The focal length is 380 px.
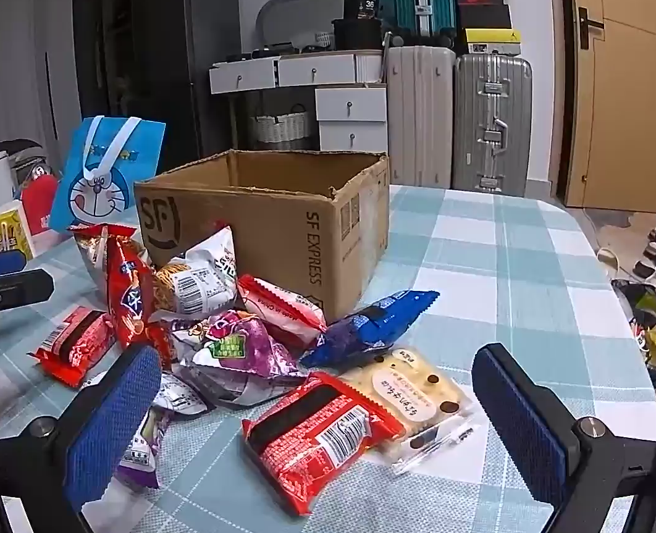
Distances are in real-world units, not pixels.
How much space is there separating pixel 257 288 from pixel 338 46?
1.896 meters

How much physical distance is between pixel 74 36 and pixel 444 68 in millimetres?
2968

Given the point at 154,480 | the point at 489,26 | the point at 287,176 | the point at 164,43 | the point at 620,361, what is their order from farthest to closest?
1. the point at 164,43
2. the point at 489,26
3. the point at 287,176
4. the point at 620,361
5. the point at 154,480

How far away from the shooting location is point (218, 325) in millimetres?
214

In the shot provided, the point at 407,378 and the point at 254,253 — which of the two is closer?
the point at 407,378

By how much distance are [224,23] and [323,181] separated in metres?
2.397

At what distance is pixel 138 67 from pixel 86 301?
2.470 meters

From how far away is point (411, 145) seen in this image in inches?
67.98

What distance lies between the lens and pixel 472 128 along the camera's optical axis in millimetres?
1569

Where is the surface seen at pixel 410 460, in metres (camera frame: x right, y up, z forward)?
(0.042, -0.098, 0.170)

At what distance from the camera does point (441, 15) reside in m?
1.438

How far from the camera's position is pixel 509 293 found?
307mm

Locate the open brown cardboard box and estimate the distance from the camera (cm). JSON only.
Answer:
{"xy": [280, 216], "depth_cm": 23.6}

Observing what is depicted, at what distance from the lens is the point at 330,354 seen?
0.235 m

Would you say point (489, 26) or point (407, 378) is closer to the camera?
point (407, 378)

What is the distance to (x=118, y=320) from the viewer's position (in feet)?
0.771

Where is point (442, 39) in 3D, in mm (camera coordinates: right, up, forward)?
(553, 1062, 1502)

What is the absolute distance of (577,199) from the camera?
1.799m
